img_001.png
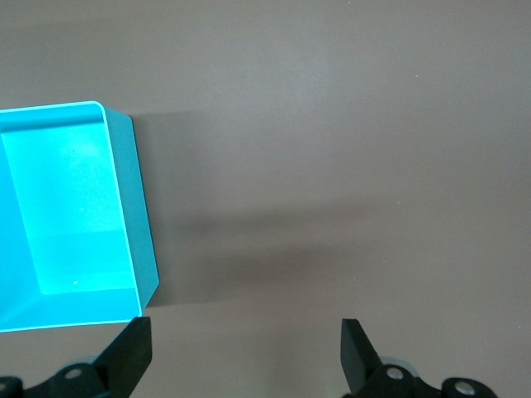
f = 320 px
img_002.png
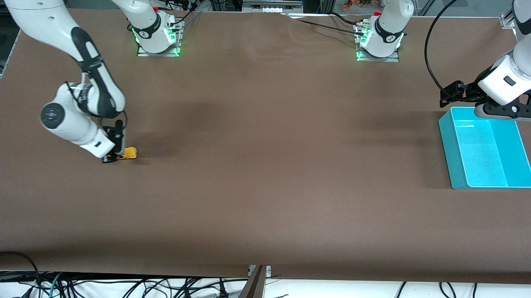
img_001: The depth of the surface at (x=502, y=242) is 54.6 centimeters.
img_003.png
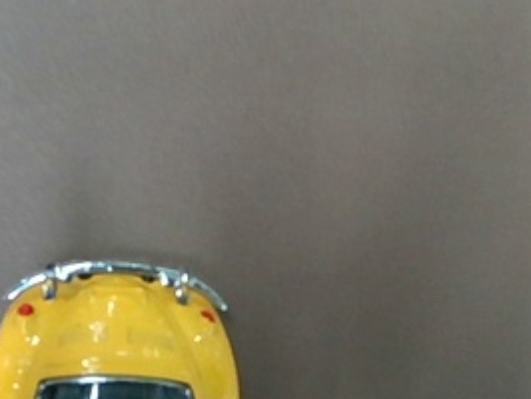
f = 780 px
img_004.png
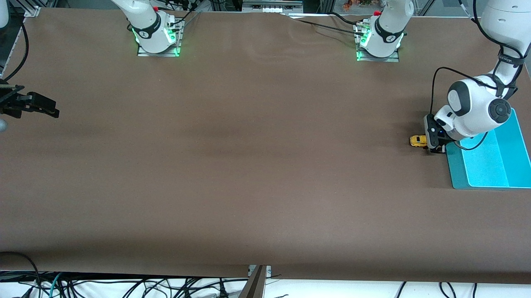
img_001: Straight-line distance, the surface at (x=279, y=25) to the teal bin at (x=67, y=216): 47.6 centimeters.
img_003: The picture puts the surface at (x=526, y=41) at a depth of 17.4 centimeters.
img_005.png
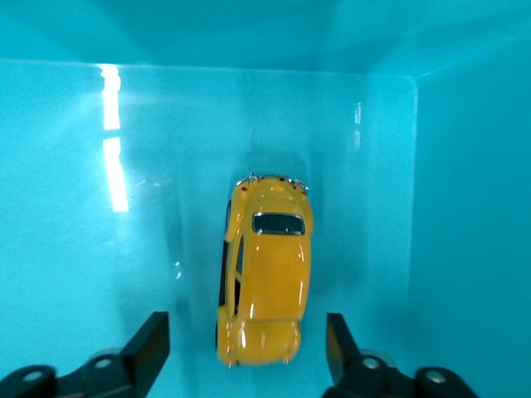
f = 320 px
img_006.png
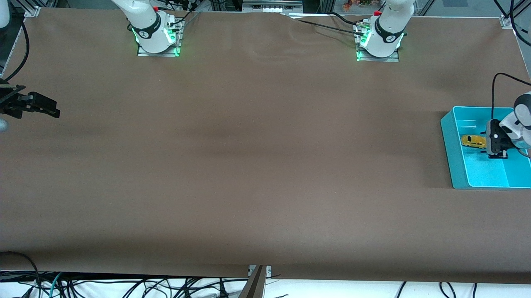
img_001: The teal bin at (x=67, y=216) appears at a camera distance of 55.7 centimeters.
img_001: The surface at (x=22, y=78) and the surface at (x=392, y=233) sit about 66.0 centimeters from each other.
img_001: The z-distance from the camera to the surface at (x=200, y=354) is 60.5 centimeters.
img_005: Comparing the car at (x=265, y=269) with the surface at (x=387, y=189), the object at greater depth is the surface at (x=387, y=189).
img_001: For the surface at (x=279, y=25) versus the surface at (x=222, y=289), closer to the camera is the surface at (x=279, y=25).
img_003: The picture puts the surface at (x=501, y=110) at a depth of 17.1 centimeters.
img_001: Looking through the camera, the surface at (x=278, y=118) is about 51.6 centimeters away.
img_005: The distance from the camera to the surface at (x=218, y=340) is 16.7 centimeters.
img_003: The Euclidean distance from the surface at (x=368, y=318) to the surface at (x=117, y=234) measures 5.4 centimeters.
